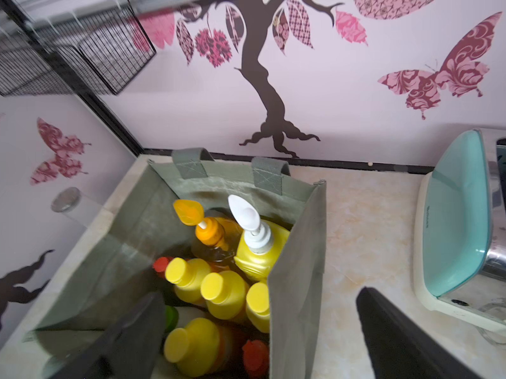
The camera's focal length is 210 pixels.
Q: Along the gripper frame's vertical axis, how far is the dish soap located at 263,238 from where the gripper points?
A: 3.4 in down
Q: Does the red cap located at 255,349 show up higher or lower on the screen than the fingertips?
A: Lower
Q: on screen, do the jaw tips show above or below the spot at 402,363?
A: Above
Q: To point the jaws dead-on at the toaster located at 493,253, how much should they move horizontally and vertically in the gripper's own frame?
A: 10.7 in right; 3.7 in down
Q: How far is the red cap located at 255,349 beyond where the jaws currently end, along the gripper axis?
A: Approximately 2.7 in
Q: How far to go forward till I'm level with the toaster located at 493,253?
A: Approximately 5.0 in
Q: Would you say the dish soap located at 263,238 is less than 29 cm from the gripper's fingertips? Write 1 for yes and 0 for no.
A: 1
